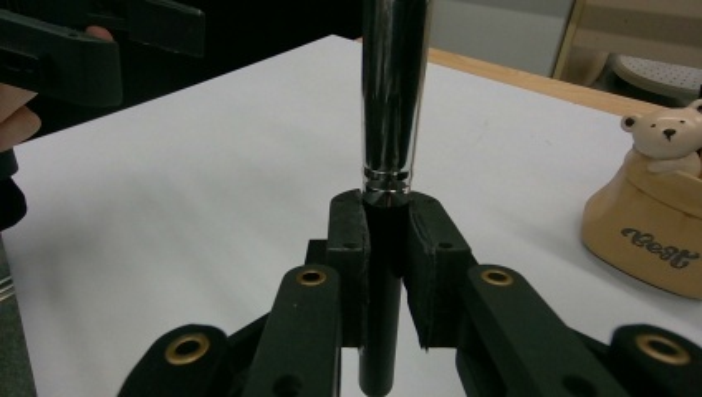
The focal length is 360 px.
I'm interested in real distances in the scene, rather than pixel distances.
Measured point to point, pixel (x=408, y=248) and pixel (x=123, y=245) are 265 mm apart.
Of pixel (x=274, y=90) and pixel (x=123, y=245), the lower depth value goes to pixel (x=123, y=245).
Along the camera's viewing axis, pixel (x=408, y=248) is 86 mm out.
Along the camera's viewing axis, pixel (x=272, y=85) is 479 mm out.
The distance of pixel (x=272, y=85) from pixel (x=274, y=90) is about 17 mm.
